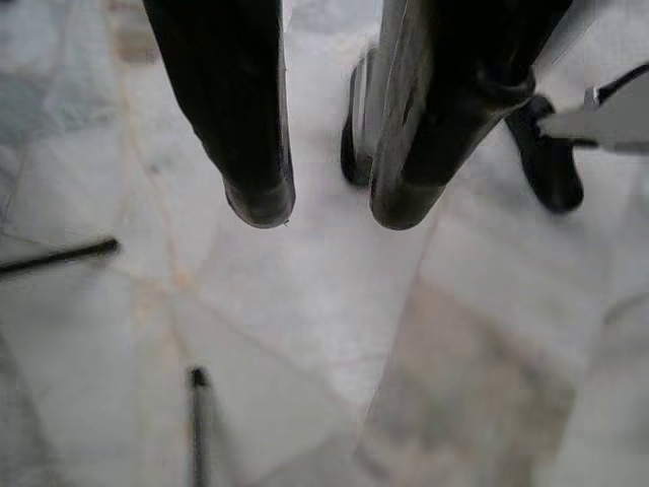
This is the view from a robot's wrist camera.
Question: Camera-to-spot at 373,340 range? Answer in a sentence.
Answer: The distance from the camera to the spot at 373,340 is 63.3 cm.

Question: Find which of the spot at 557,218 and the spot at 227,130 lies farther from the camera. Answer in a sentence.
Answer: Of the two, the spot at 557,218 and the spot at 227,130, the farther is the spot at 557,218.

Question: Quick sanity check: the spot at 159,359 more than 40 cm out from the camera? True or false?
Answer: True.

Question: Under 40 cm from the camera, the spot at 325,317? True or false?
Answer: False.

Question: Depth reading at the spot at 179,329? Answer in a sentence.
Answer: The spot at 179,329 sits 63.0 cm from the camera.

